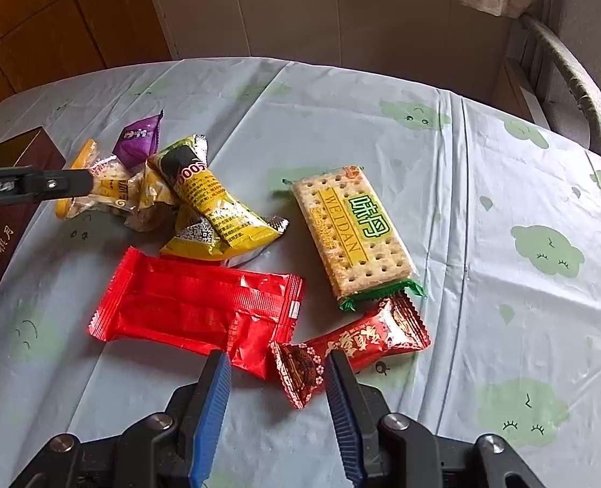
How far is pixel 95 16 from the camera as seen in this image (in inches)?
33.31

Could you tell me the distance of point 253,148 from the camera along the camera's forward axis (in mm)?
262

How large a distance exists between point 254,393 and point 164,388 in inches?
2.01

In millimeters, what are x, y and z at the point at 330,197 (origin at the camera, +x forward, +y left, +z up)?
(206, -19, 29)

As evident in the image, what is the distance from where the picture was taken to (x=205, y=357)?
0.170 meters

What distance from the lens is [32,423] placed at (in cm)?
14.3

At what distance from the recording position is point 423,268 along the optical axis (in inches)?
7.71

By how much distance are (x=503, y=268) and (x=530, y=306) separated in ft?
0.106

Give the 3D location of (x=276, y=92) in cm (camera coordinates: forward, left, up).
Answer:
(31.0, 2.2, 15.3)

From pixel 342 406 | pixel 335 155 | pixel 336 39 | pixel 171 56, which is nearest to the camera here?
pixel 342 406

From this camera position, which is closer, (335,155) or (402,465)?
(402,465)

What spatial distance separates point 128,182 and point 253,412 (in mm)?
175

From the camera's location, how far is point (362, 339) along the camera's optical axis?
157 millimetres

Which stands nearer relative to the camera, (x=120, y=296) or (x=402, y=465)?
(x=402, y=465)

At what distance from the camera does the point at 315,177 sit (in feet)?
0.709

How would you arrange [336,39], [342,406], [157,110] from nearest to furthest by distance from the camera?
[342,406], [157,110], [336,39]

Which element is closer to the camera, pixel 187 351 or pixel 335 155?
pixel 187 351

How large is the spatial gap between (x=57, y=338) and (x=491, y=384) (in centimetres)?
28.0

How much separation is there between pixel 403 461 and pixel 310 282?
5.36 inches

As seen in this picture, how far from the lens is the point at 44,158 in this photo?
10.39 inches

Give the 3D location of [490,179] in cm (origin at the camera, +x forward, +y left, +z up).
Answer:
(23.5, -15.4, 5.4)

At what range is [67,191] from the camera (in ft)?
0.543

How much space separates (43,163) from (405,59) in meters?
1.185
